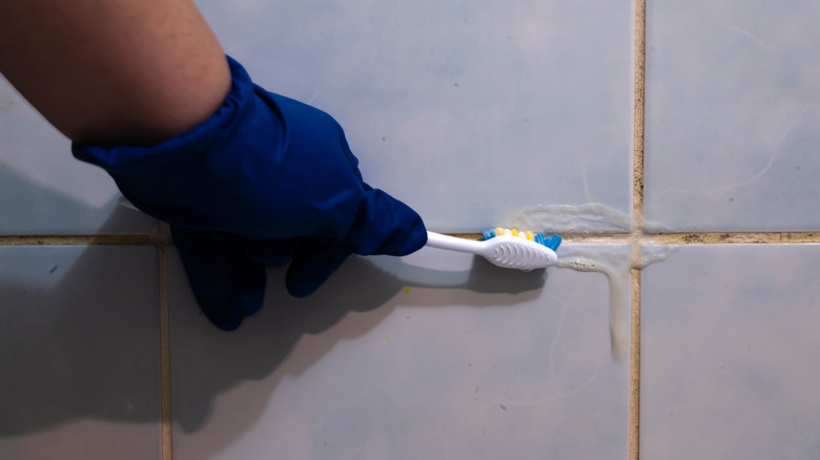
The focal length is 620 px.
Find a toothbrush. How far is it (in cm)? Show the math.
Position in the image: (489, 248)
Endpoints: (120, 204), (555, 254)
Span in the image = sqrt((555 - 120)**2 + (254 - 204)**2) = 438 px
Actual span ~ 18.8 cm
Distance from the camera = focal length * actual span / span in the image = 620 * 18.8 / 438 = 26.6 cm
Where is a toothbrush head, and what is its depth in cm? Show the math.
Position in the image: (523, 234)
Endpoints: (482, 230), (560, 242)
Span in the image = sqrt((560 - 482)**2 + (242 - 230)**2) = 79 px
Actual span ~ 3.5 cm
Distance from the camera = focal length * actual span / span in the image = 620 * 3.5 / 79 = 27.5 cm
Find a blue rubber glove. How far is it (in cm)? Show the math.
Position in the image: (261, 200)
Endpoints: (75, 155), (425, 234)
Span in the image = sqrt((425 - 75)**2 + (234 - 155)**2) = 359 px
Actual span ~ 13.3 cm
Distance from the camera = focal length * actual span / span in the image = 620 * 13.3 / 359 = 23.0 cm
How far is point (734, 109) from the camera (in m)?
0.27
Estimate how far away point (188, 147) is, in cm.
19.4
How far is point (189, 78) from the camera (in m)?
0.20
